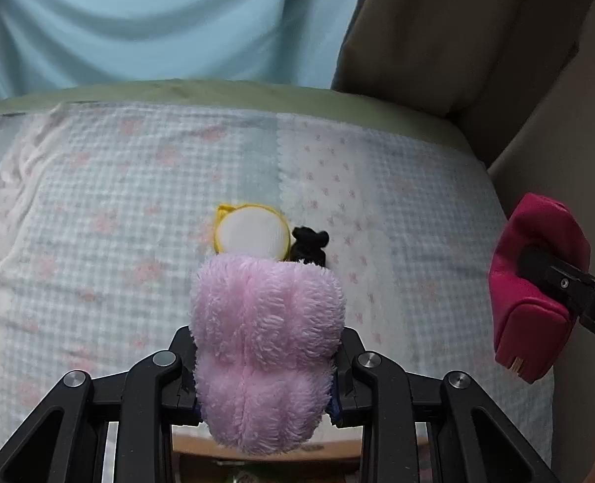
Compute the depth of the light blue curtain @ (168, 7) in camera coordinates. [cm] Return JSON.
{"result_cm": 55.2}

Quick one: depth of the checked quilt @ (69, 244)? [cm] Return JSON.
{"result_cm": 35.5}

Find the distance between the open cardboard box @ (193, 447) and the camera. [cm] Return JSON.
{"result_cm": 23.2}

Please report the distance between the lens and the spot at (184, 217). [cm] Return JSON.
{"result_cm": 42.1}

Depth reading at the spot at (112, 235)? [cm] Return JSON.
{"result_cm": 38.1}

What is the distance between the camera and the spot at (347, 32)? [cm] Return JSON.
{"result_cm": 57.4}

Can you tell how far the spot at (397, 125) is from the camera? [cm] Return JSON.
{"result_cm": 62.7}

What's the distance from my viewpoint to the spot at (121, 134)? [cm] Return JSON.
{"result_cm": 45.7}

